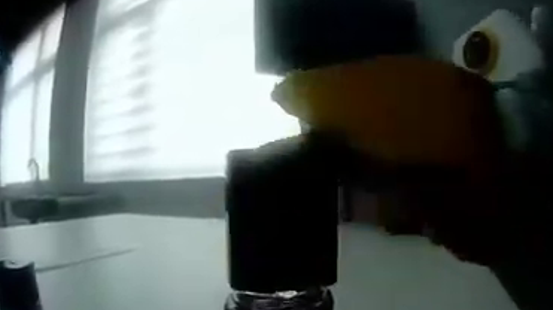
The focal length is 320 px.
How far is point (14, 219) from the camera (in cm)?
183.4
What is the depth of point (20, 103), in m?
2.64
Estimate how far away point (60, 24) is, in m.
2.29
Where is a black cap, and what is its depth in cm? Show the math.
Pixel: (280, 184)
Endpoints: (282, 140), (282, 289)
Span in pixels = 289 - 140 = 149 px
Actual span ≈ 4.3 cm
Depth = focal length × actual span / span in pixels = 320 × 4.3 / 149 = 9.2 cm
